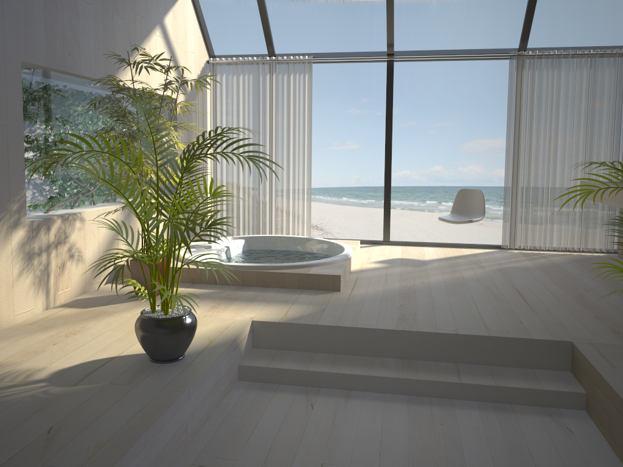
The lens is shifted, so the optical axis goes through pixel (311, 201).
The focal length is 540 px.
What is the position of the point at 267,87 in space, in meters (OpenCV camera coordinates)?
(-0.50, -1.28, 6.08)

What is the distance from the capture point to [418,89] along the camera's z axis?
15.9 metres

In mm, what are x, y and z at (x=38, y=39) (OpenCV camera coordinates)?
(-1704, -1008, 3363)

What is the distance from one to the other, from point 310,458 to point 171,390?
657 mm

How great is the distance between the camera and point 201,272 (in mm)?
4189

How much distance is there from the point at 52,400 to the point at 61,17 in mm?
2524

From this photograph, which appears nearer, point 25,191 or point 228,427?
point 228,427

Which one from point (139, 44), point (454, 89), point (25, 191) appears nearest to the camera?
point (25, 191)

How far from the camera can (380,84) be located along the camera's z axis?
15987 mm

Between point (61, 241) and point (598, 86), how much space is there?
204 inches

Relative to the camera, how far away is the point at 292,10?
1566cm

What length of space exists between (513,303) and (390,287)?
2.93 feet

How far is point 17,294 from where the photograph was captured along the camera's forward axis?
10.6 feet

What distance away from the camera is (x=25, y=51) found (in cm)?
325

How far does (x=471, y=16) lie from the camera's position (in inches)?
605

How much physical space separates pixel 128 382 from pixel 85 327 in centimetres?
90

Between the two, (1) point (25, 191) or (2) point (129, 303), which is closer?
(1) point (25, 191)

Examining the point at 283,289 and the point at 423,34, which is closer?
the point at 283,289

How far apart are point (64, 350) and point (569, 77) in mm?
5173

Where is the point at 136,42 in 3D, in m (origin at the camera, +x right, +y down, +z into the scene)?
(-1.48, -1.34, 4.56)

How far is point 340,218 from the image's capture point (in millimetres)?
16374

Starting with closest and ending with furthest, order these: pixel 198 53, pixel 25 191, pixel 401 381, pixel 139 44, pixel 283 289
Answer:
pixel 401 381 → pixel 25 191 → pixel 283 289 → pixel 139 44 → pixel 198 53

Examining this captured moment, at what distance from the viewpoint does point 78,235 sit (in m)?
3.83
